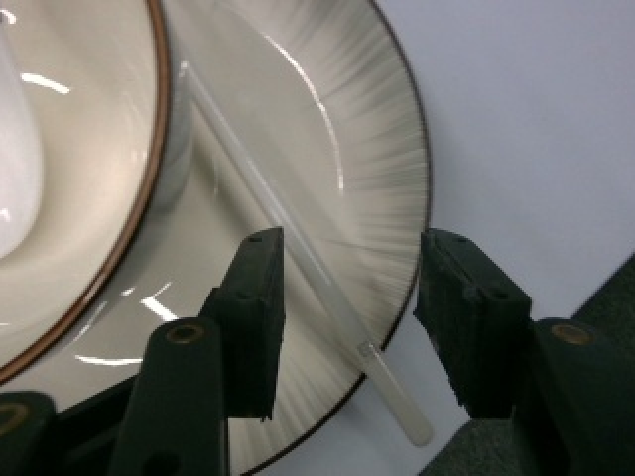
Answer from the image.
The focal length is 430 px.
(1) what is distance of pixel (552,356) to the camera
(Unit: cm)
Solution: 6.3
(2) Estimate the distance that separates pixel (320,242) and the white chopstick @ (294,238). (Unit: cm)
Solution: 0.9
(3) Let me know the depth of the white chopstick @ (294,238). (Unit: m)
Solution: 0.140
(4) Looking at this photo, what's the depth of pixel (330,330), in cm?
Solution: 13.9
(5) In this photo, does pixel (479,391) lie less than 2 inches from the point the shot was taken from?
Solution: no
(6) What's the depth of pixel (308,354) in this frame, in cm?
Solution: 14.0
